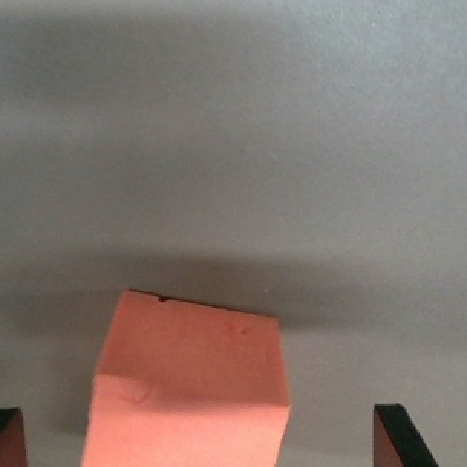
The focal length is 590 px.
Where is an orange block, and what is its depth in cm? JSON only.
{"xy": [187, 440], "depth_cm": 18.9}
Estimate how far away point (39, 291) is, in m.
0.238
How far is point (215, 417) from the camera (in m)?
0.187
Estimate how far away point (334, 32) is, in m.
0.211
